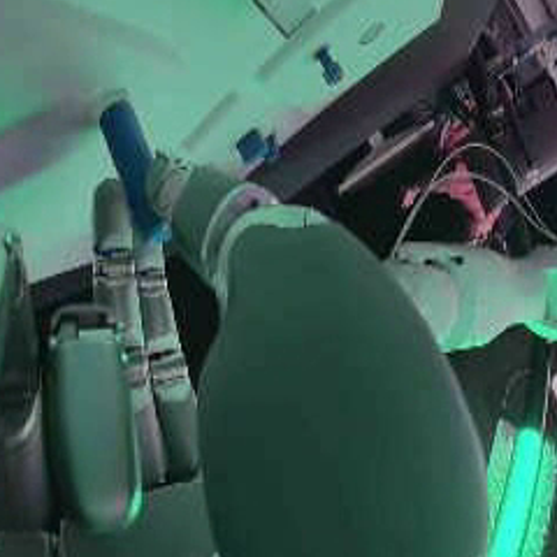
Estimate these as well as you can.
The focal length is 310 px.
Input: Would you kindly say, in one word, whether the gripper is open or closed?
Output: Closed
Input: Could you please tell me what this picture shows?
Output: It shows a close-up from a robot's wrist camera of a jointed robotic hand holding a blue object over a pale, green-tinted surface.
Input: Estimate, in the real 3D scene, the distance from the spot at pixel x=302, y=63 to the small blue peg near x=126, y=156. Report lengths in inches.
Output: The small blue peg near x=126, y=156 lies at a distance from the spot at pixel x=302, y=63 of about 5.4 inches.
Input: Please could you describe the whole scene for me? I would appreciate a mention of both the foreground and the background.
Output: A robotic hand with jointed fingers and a large, smooth, dark thumb-side section fills the foreground, with a blue, elongated object at its fingertips. Beyond it is a pale surface with a greenish tint and a couple of smaller blue objects on it. To the right there is a dark, cluttered area with cables, something reddish and a bright green glowing strip.
